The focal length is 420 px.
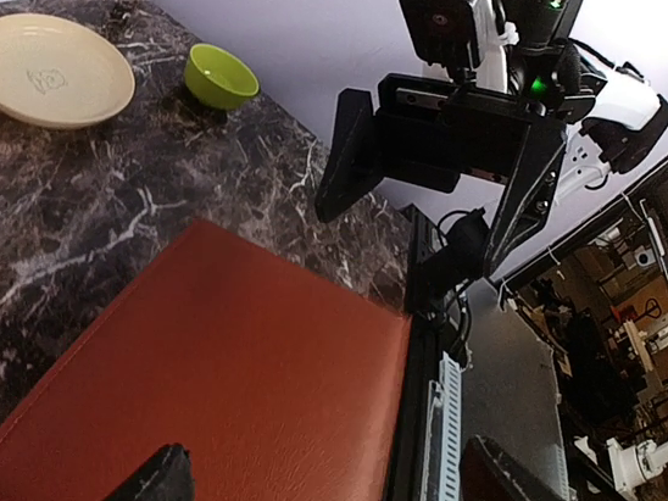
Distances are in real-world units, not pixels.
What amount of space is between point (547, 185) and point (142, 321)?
0.799 feet

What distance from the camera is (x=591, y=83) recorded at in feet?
0.941

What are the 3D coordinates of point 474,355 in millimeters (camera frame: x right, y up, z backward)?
(232, -172, -649)

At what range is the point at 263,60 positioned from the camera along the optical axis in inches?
28.55

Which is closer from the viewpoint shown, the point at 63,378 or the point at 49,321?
the point at 63,378

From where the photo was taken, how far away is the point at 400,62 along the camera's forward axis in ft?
2.244

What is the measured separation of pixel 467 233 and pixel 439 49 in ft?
1.384

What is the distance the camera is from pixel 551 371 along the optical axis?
88.2cm

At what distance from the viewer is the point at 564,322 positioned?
3475 mm

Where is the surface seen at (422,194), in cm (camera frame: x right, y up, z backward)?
(18.1, 11.4, -84.0)

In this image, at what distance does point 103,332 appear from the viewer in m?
0.214

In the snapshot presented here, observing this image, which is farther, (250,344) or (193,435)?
(250,344)

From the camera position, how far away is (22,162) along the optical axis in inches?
11.42

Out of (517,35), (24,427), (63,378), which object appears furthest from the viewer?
(517,35)

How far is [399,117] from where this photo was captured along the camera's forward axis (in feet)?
0.813

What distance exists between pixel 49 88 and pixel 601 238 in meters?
0.961

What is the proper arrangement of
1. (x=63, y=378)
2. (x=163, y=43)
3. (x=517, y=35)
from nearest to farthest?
(x=63, y=378) → (x=517, y=35) → (x=163, y=43)

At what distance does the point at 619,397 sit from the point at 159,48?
368.8 centimetres

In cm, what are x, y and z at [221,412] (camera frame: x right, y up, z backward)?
(-6.2, -9.0, -21.4)

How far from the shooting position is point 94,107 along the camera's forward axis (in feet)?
1.240

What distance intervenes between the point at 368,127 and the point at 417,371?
1.215 ft

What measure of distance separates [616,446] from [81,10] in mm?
1444
